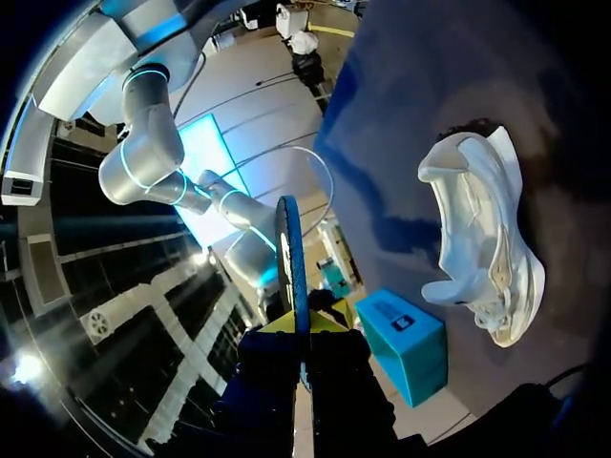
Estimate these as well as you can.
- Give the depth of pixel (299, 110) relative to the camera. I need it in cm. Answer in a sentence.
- Relative to the camera, pixel (299, 110) sits at a depth of 200.0 centimetres.
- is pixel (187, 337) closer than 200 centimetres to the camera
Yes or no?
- No
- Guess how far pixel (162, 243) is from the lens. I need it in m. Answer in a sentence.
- Looking through the camera, pixel (162, 243) is about 4.382 metres away.
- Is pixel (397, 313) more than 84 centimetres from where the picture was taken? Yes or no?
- No
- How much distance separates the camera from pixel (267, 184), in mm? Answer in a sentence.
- The estimated depth of pixel (267, 184) from the camera is 2128 millimetres.
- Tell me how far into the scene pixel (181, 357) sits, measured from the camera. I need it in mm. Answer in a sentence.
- The estimated depth of pixel (181, 357) from the camera is 3250 millimetres.
